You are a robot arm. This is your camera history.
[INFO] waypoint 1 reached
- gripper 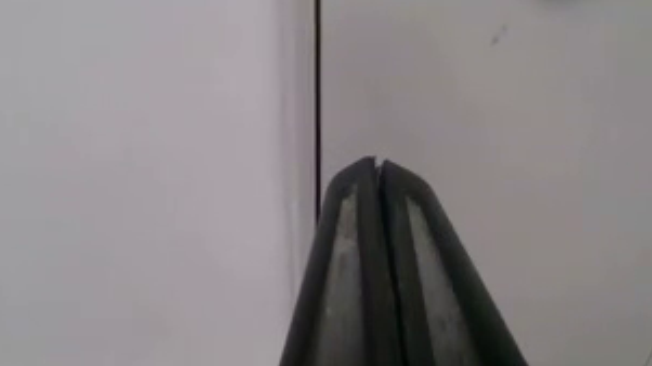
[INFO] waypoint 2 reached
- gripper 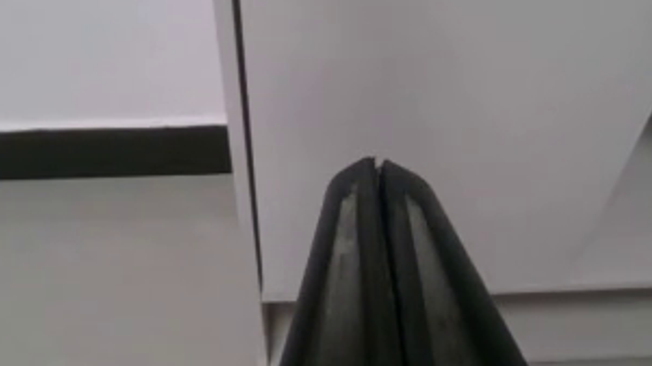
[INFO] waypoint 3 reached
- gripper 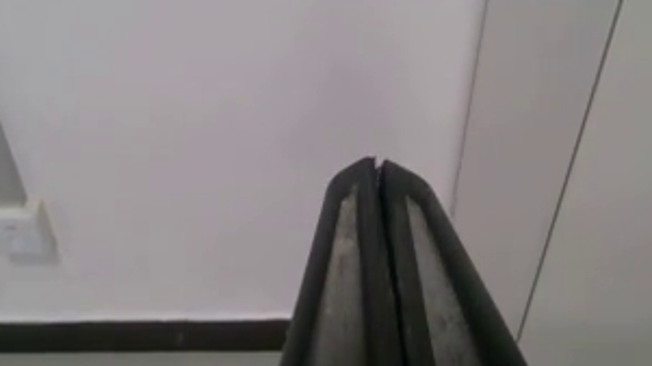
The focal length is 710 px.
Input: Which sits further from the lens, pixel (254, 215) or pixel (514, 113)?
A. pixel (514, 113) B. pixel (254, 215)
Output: B
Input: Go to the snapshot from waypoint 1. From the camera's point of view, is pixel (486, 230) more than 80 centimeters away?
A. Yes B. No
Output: B
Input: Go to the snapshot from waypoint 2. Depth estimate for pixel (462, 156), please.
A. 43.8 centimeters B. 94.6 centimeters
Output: A
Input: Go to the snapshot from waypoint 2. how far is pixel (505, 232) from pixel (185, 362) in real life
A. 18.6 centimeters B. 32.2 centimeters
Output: B
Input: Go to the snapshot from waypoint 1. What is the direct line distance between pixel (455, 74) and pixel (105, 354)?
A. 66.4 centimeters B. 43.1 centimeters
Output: A
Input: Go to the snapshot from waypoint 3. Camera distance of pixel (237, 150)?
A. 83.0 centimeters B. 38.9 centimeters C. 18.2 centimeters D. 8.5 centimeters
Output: A
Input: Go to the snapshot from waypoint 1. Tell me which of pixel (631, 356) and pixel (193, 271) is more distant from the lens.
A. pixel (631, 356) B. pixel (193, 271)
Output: B
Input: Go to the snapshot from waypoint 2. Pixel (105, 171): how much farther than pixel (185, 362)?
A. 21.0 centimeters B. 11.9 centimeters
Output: B
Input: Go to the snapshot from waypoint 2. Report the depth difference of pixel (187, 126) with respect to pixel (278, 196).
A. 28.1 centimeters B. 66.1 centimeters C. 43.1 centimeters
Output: A
